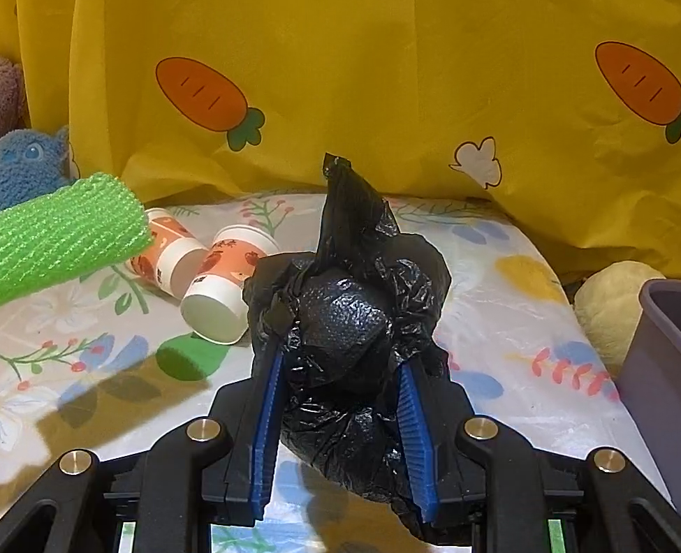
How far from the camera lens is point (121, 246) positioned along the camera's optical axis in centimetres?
20.1

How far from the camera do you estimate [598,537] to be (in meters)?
0.052

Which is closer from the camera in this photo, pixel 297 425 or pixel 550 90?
pixel 297 425

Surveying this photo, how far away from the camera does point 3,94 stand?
1.573ft

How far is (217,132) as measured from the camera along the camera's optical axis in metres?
0.537

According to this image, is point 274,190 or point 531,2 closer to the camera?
point 531,2

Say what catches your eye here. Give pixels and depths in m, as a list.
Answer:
- crumpled black plastic bag [349, 319]: 0.111 m
- cream plush [611, 305]: 0.385 m

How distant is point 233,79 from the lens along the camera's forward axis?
1.618 ft

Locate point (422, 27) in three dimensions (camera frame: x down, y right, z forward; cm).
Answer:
(-22.6, 7.6, 34.3)

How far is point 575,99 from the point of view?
1.410 feet

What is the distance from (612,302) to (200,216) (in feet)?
1.594

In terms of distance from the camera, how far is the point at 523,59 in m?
0.407

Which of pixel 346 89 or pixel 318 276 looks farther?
pixel 346 89

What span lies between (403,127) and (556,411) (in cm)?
30.8

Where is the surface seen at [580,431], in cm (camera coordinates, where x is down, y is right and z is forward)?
(10.4, 15.5, 23.8)

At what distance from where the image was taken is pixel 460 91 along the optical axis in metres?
0.384

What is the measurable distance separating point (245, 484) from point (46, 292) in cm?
43.8

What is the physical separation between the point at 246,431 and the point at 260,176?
50.3 centimetres
